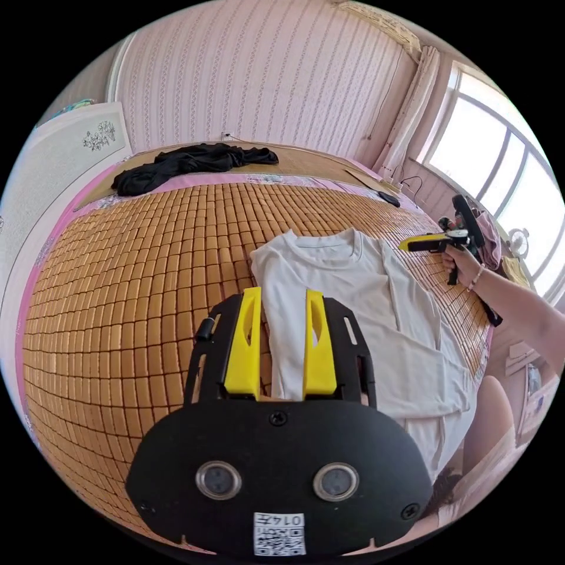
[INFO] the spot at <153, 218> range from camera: 383 mm.
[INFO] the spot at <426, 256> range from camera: 612 mm.
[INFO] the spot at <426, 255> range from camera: 619 mm.
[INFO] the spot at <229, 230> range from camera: 403 mm.
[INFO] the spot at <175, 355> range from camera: 213 mm.
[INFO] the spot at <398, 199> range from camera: 1108 mm.
